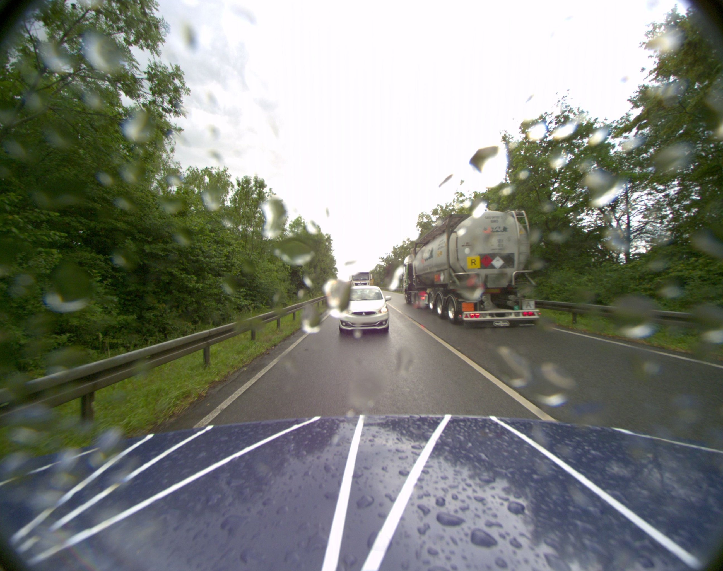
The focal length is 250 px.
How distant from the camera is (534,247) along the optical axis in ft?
22.6

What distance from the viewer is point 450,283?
29.1 feet

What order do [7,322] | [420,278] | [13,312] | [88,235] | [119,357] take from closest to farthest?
[7,322] < [13,312] < [119,357] < [88,235] < [420,278]

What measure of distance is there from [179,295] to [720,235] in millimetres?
16751

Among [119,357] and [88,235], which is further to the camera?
[88,235]

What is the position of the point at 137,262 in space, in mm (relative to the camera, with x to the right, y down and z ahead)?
(-7127, -819, 8023)

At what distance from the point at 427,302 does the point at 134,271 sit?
1183cm

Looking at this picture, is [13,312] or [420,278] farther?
[420,278]

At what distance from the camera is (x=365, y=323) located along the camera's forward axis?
24.8ft

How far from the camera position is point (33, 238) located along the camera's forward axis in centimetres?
544

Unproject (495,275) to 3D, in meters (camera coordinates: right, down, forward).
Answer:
(3.89, -0.38, 7.45)

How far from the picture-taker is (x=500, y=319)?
7.32m

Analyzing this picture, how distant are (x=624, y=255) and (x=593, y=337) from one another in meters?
11.7

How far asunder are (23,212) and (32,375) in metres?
3.86

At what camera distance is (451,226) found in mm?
9537

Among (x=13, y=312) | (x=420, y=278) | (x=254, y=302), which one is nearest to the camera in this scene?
(x=13, y=312)

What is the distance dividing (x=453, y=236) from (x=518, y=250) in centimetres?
231

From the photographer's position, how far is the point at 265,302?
49.5ft

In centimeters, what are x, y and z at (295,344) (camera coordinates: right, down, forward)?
(-191, 159, 720)

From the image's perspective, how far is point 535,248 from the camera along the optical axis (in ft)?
22.7

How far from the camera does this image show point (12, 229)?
474cm

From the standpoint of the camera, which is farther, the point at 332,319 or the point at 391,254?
the point at 391,254

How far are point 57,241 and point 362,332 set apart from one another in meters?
7.16
